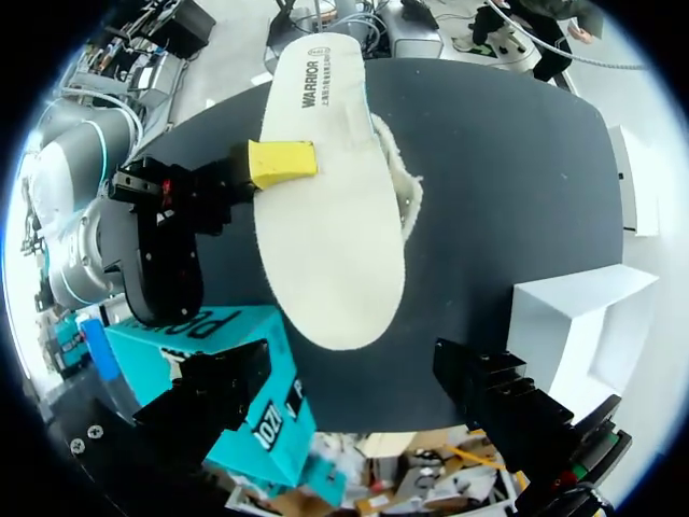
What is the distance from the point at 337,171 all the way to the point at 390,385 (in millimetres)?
348

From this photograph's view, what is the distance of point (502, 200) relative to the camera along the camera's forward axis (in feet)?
0.885

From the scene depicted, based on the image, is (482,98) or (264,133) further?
(482,98)

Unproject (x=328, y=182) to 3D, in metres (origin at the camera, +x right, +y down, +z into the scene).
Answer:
(-0.013, -0.047, 0.123)

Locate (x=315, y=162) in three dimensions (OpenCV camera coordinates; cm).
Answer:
(-2.1, -6.0, 12.2)

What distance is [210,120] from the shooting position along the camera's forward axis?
297mm

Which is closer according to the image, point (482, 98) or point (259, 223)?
point (259, 223)

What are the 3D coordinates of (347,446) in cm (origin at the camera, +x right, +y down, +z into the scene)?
(-2.5, 113.0, 109.0)

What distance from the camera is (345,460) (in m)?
1.110

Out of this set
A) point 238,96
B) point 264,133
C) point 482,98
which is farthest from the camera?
point 238,96

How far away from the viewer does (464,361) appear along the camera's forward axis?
77mm

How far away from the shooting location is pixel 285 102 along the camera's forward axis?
119 mm

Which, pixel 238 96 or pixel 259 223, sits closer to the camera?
pixel 259 223

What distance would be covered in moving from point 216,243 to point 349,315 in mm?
315

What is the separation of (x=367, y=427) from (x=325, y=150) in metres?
0.466

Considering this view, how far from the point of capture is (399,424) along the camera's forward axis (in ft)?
1.184

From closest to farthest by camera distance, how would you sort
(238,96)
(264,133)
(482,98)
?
(264,133) < (482,98) < (238,96)

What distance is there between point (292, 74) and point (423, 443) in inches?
66.11

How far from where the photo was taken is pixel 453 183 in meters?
0.276

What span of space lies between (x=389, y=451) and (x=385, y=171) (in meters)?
1.491

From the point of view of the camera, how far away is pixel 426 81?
24.8cm

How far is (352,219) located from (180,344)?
25.6 centimetres

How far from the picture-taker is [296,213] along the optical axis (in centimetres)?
12.4
